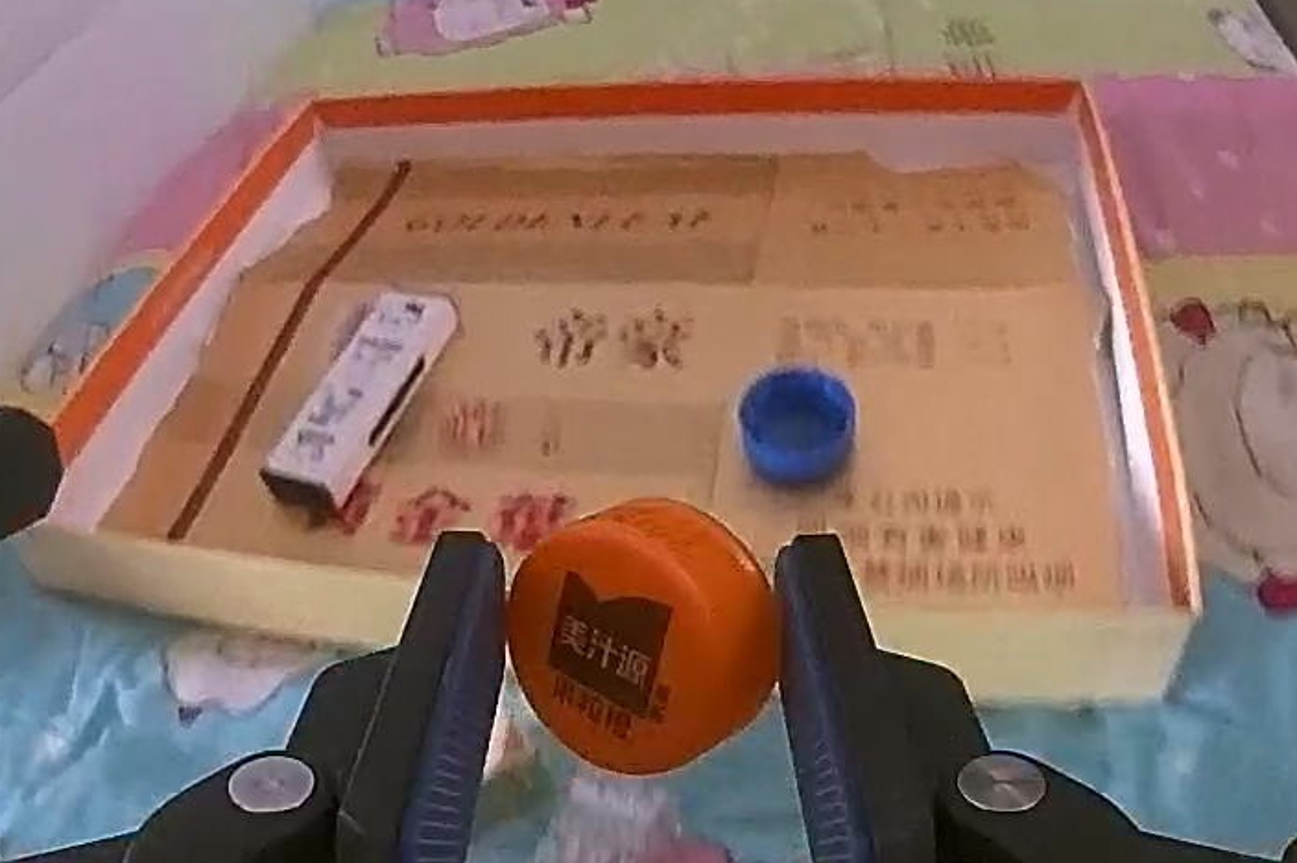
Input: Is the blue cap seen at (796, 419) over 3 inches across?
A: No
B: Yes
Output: A
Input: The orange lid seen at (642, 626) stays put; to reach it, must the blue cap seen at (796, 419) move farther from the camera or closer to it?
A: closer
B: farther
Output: A
